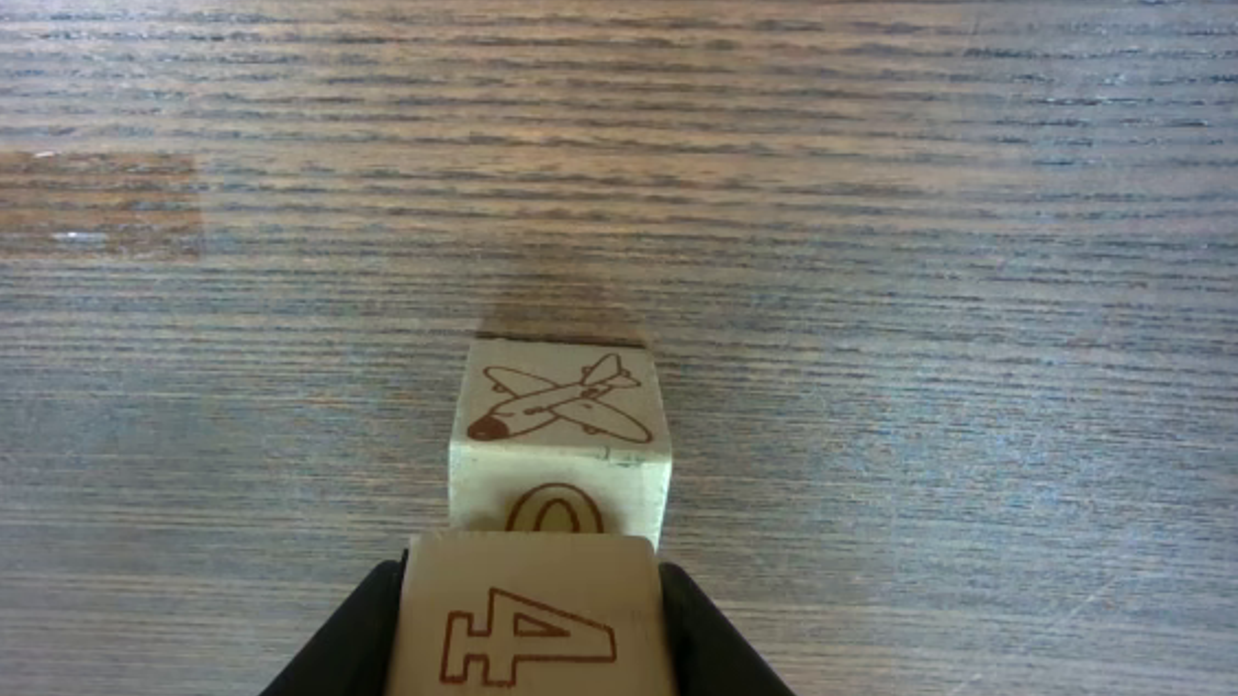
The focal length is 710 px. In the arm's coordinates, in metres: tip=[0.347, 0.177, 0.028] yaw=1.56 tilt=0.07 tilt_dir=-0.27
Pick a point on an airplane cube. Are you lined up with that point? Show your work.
Airplane cube: pixel (558, 409)
Spot straight below the gripper: (533, 556)
Offset right in the image ≈ 0.003 m
Offset up in the image ≈ 0.018 m
Image right, in the arm's axes = (cos(yaw), sin(yaw)) = (cos(1.56), sin(1.56)) = (0.011, 1.000)
Image up, in the arm's axes = (-sin(yaw), cos(yaw)) = (-1.000, 0.011)
Move = offset right * image right + offset up * image up = 0.003 * (0.011, 1.000) + 0.018 * (-1.000, 0.011) = (-0.018, 0.003) m
New position = tip + move = (0.347, 0.177) + (-0.018, 0.003) = (0.329, 0.180) m
Length of the move = sqrt((-0.018)^2 + 0.003^2) = 0.018 m
Lined up (within 0.02 m)? 0.018 < 0.02, so yes
